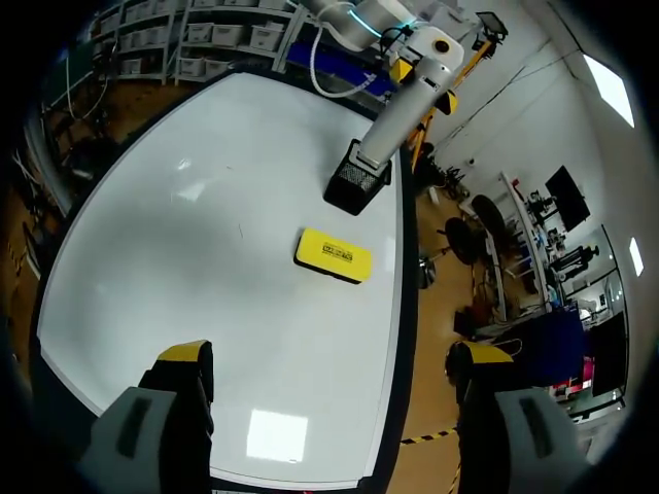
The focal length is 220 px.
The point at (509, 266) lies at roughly 2.344 m from the camera.
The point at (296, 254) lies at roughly 0.286 m from the camera.
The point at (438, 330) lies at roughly 1.390 m from the camera.
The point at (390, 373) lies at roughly 0.287 m from the camera.
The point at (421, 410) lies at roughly 1.065 m from the camera.
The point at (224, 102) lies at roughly 0.390 m from the camera.
